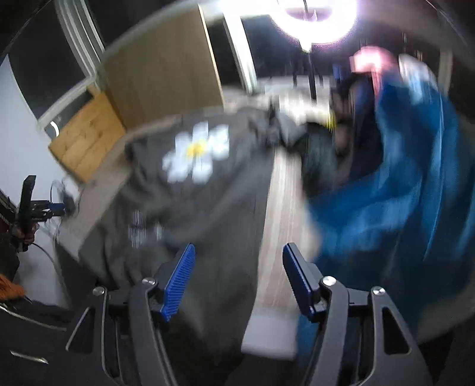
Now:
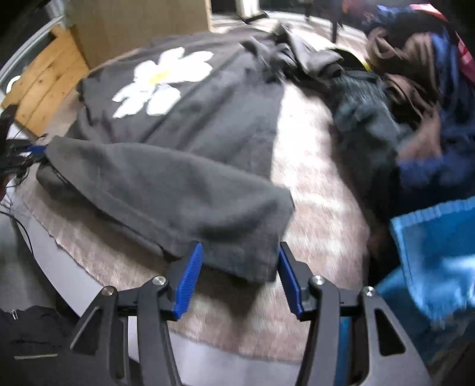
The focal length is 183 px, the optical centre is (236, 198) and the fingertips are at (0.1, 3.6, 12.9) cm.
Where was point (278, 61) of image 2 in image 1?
[271, 136]
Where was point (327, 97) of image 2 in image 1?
[300, 160]
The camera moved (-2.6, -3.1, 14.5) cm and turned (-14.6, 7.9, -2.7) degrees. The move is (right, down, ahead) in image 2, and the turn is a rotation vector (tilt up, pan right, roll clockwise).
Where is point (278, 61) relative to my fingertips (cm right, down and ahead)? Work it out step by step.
Match in image 1: (271, 136)
Lens distortion: too large to triangulate
Estimated depth ~ 17.5 cm
Right of the camera ~ 5.2 cm
Down from the camera ~ -16.9 cm
From the fingertips = (right, down, depth) - fingertips = (5.2, -16.9, 17.5) - (0.1, 3.6, 12.9) = (5.1, -20.5, 4.6) cm
Is that point where the fingertips would close? no
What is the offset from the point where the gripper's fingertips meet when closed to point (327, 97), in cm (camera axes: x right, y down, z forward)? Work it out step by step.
Match in image 1: (300, 160)
Lens distortion: too large to triangulate
Estimated depth ~ 18.0 cm
Right of the camera ~ 11.1 cm
Down from the camera ~ -12.3 cm
From the fingertips = (right, down, depth) - fingertips = (11.1, -12.3, 18.0) - (0.1, 3.6, 12.9) = (11.0, -15.9, 5.1) cm
Is that point where the fingertips would close? no
